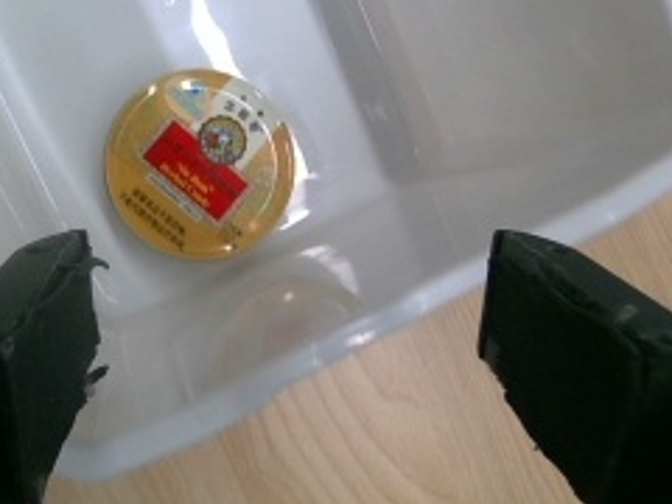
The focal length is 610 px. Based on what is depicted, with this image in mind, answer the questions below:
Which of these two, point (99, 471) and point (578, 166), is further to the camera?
point (578, 166)

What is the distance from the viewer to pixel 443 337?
27.8 centimetres

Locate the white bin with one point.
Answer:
(491,163)

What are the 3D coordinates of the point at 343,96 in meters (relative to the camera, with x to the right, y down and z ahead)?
(0.002, -0.065, 0.256)

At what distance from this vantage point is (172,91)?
0.681 ft

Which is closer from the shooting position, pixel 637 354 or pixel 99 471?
pixel 637 354

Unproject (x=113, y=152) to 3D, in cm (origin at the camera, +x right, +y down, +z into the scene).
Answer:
(-7.8, -3.5, 20.3)

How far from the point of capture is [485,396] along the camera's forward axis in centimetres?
28.7

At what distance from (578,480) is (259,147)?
161mm

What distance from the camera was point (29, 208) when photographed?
22.0 centimetres

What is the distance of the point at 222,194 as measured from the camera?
0.215 metres

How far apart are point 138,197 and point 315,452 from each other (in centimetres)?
13.3

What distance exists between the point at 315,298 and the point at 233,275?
36 mm

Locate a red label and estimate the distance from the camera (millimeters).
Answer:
(200, 163), 212 millimeters

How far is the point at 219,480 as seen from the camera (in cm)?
25.2

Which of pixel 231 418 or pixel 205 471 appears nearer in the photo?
pixel 231 418

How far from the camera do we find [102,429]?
0.400ft

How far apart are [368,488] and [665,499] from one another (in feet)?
0.684

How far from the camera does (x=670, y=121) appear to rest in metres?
0.161
